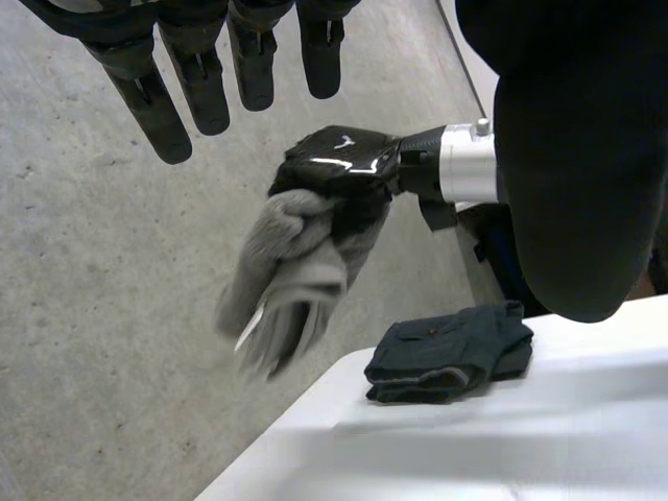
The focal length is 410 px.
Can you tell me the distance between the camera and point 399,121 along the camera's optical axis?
5.345ft

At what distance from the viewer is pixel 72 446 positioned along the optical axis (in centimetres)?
55.6

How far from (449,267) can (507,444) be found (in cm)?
118.7

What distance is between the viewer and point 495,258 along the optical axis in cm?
193.5

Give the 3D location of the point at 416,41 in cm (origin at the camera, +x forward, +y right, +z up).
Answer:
(205.5, 41.3, 107.5)

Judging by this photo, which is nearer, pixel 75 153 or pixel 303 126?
pixel 75 153

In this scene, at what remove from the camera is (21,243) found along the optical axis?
1.891 ft

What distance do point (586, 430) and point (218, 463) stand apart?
567mm

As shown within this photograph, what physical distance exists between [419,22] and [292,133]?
59.38 inches

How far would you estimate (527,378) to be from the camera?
0.56 meters

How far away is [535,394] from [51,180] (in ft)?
2.51

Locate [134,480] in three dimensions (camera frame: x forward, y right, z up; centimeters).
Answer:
(59.9, -29.7, -33.5)

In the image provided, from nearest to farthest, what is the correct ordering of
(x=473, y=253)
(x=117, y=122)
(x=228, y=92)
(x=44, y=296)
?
(x=44, y=296) < (x=117, y=122) < (x=228, y=92) < (x=473, y=253)

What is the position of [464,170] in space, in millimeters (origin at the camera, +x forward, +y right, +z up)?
(327, 104, 67)

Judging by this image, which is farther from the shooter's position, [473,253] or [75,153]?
[473,253]

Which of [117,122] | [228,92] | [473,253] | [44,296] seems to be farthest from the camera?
[473,253]

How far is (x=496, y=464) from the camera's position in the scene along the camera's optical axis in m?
0.44

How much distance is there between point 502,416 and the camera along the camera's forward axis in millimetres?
507

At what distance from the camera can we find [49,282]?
1.934 feet

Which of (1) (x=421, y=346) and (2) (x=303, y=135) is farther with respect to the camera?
(2) (x=303, y=135)

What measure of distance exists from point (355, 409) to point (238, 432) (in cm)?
22.6

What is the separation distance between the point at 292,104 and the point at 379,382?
0.81 meters

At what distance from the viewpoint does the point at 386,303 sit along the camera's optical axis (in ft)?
3.99
